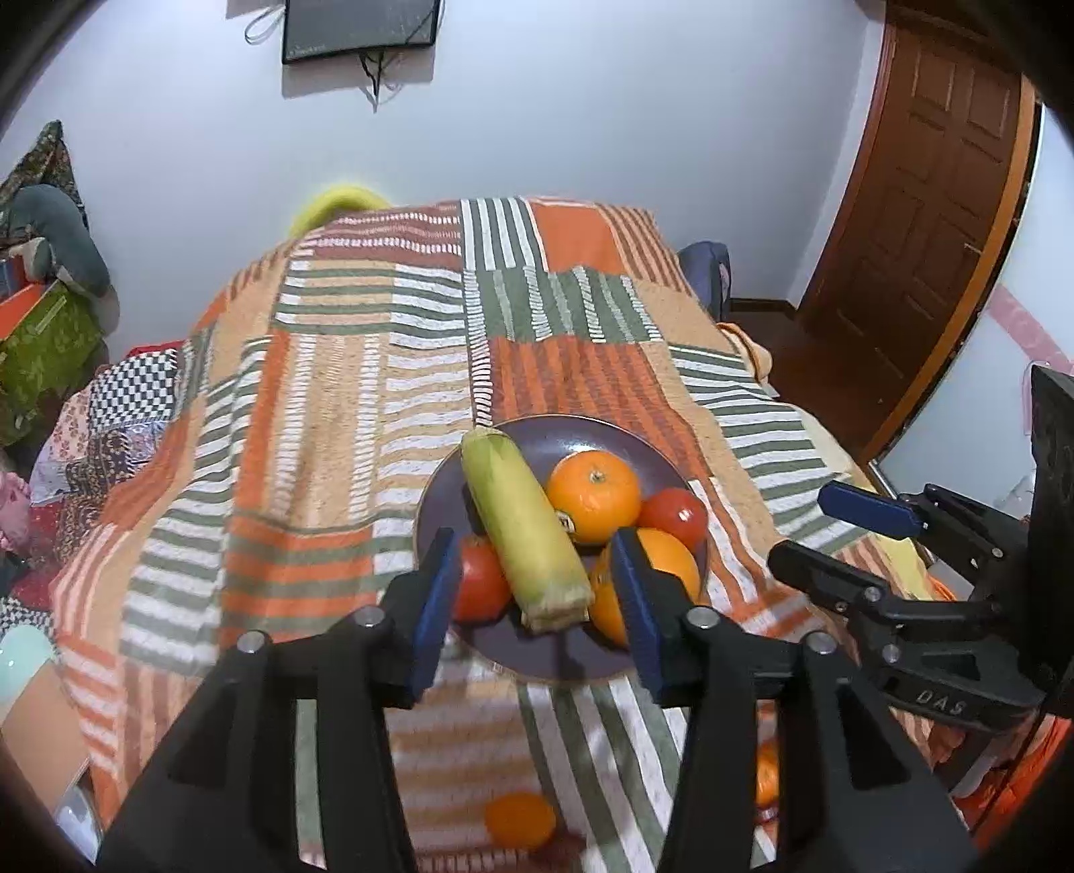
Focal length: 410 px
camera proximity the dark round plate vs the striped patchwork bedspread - The dark round plate
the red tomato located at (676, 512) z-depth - 24 centimetres
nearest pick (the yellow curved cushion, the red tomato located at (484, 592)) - The red tomato
